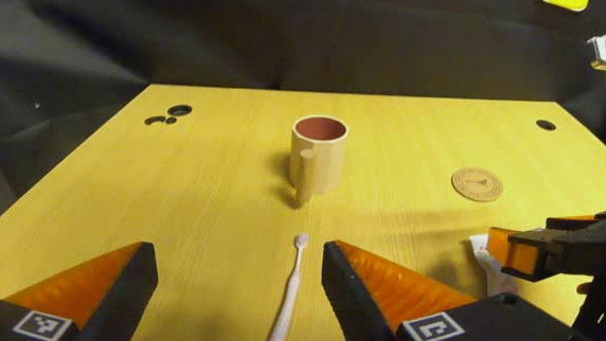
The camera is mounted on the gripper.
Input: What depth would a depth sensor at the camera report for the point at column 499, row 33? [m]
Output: 0.593
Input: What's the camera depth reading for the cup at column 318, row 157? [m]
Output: 0.427
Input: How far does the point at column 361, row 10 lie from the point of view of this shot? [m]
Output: 0.574
